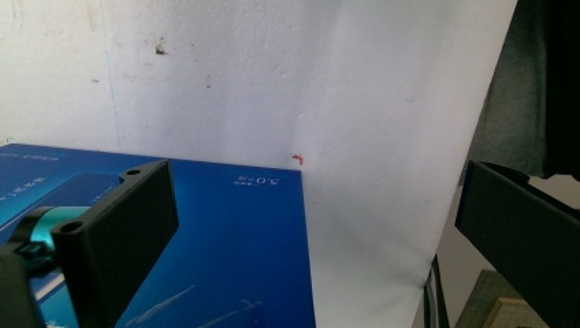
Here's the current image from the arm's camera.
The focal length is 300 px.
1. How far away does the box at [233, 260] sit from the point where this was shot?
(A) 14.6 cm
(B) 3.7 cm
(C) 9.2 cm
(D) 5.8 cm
A
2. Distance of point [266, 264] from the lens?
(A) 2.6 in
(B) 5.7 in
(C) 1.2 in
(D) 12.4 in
B
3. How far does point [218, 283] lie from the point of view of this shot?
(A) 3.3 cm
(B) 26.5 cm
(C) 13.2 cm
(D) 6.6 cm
C
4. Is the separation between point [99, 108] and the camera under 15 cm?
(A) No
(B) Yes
A
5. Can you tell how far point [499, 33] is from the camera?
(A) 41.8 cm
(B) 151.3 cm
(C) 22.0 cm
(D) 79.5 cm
C
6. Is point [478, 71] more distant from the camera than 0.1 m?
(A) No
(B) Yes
B
